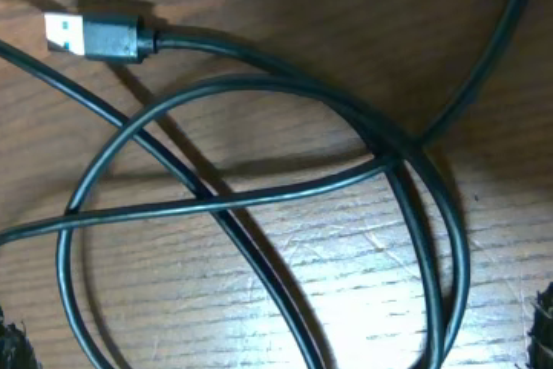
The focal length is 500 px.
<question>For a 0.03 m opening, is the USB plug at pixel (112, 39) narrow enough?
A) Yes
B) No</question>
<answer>A</answer>
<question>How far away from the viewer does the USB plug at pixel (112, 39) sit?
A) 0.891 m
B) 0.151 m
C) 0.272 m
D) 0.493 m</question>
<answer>B</answer>
